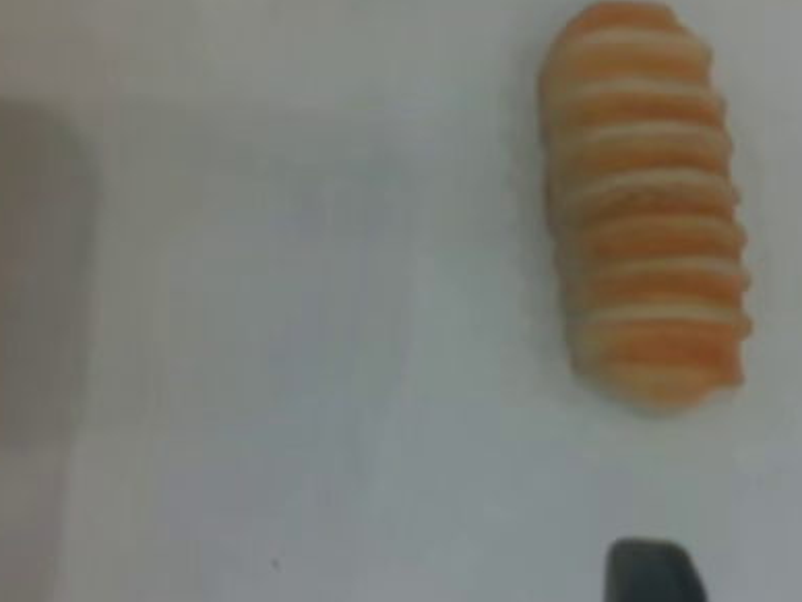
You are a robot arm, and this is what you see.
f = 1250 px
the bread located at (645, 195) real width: 2.5 in.
